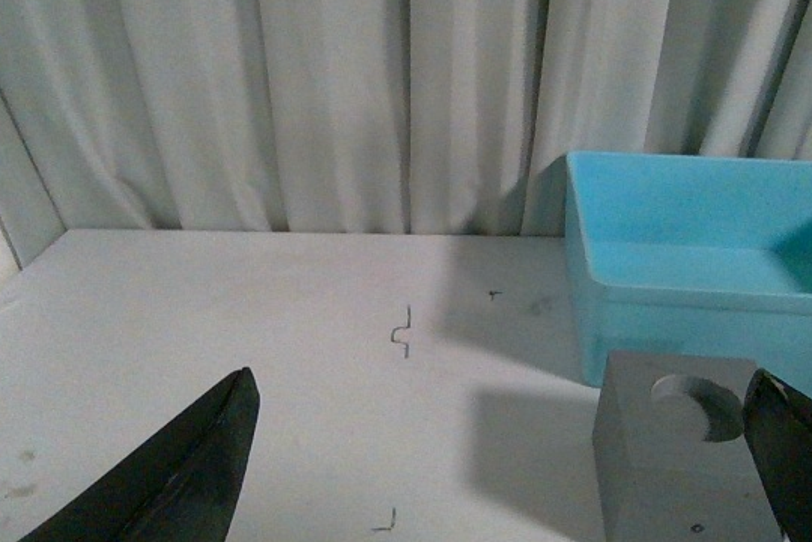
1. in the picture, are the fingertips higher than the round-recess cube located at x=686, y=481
Yes.
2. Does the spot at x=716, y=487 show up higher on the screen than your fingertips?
No.
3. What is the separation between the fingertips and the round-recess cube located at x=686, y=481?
25.4 cm.
